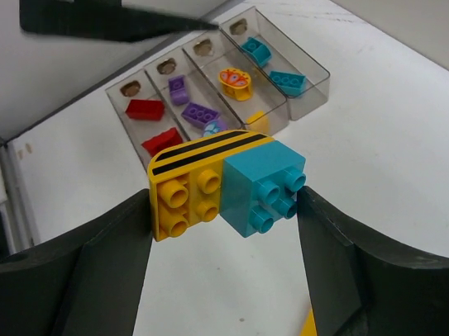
To reach where the red lego at (141, 109) sits, must the teal brick at (263, 178) move closer to the camera or farther from the camera?
farther
With respect to the picture, does the teal brick at (263, 178) head down or up to reach the red lego at (141, 109)?
up
The teal brick at (263, 178): which way does the red lego at (141, 109) have to move to get there, right or left?
right
